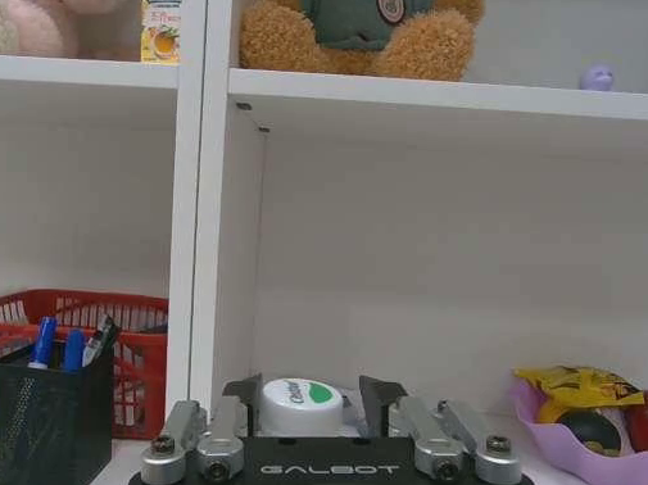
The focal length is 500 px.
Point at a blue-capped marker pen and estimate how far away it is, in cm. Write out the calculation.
Pixel: (72, 361)
Opposite edges: (70, 371), (78, 329)
Apparent size = sqrt((78 - 70)**2 + (371 - 329)**2) = 43 px
Physical size ~ 3.3 cm
Distance from the camera = focal length * physical size / apparent size = 500 * 3.3 / 43 = 38.4 cm
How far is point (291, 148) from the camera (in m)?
0.615
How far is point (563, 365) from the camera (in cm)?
62.8
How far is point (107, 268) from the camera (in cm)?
65.2
